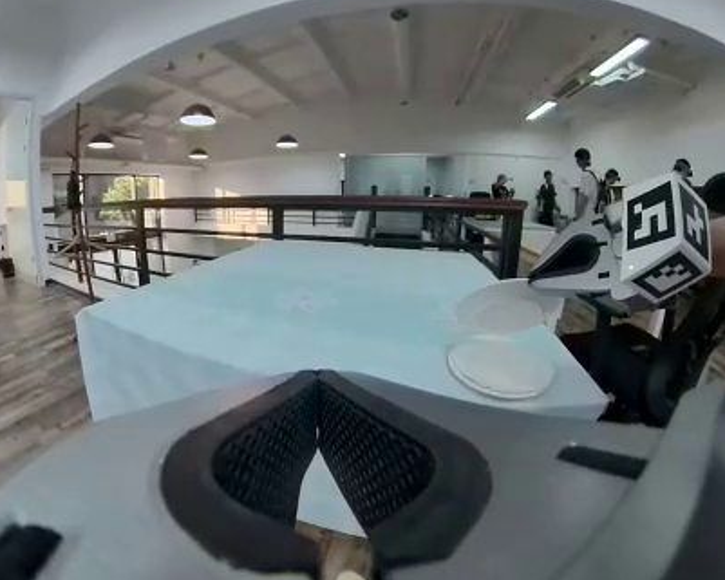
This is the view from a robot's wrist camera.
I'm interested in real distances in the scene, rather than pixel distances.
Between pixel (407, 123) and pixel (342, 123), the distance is 1.625 m.
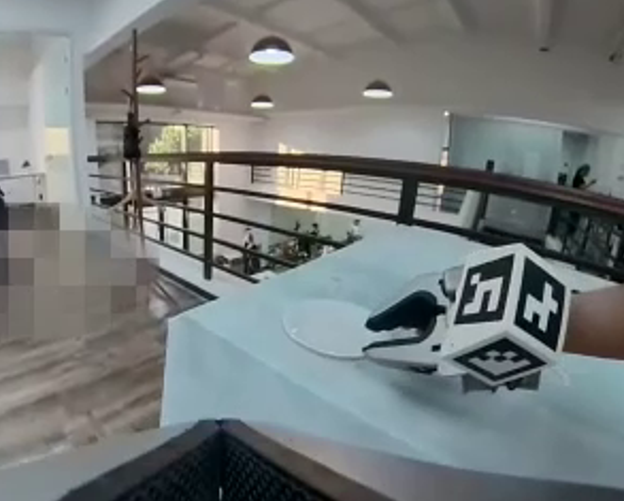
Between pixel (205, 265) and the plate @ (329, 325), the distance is 1.857 m.
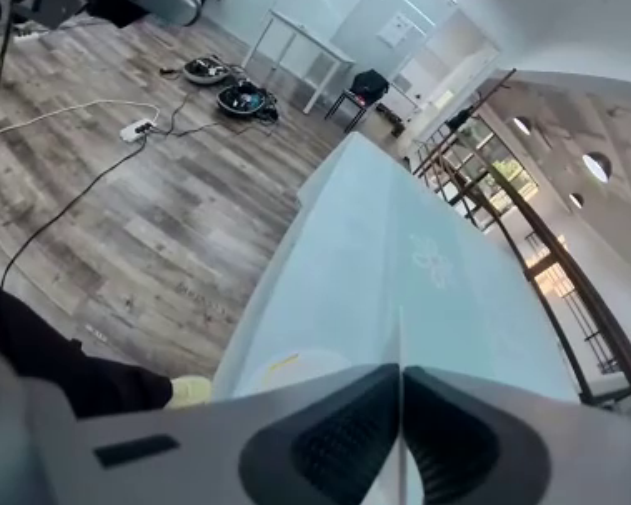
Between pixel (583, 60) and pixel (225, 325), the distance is 3.203 m.
